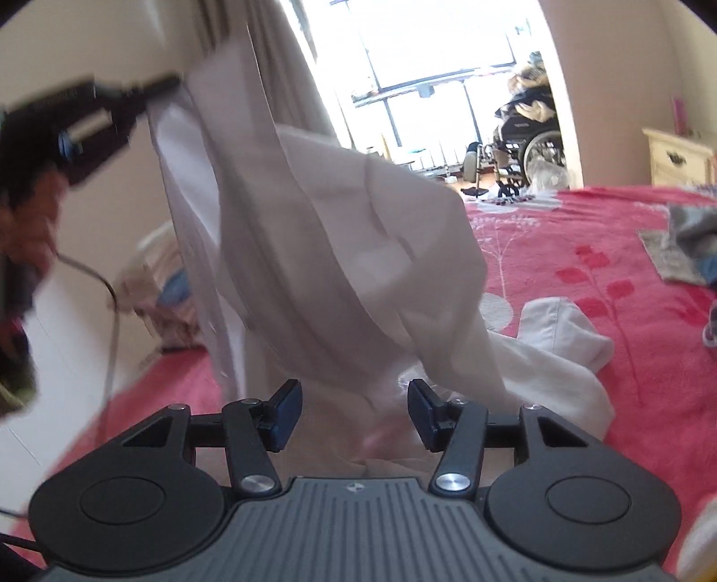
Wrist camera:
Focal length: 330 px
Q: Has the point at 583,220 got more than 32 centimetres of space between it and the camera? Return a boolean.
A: True
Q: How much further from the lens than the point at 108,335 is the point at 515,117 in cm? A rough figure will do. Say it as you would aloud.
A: Fifty-one centimetres
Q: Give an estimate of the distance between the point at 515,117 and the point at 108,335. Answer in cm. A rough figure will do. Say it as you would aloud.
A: Two hundred forty-two centimetres
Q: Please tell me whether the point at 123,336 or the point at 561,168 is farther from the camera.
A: The point at 561,168
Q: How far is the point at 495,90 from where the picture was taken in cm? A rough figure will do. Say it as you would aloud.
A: Two hundred forty-seven centimetres
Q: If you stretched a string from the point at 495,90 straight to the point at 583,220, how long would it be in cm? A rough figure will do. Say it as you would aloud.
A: Two hundred eighty-seven centimetres
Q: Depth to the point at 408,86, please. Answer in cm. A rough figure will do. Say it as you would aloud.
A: Two hundred seventy-one centimetres
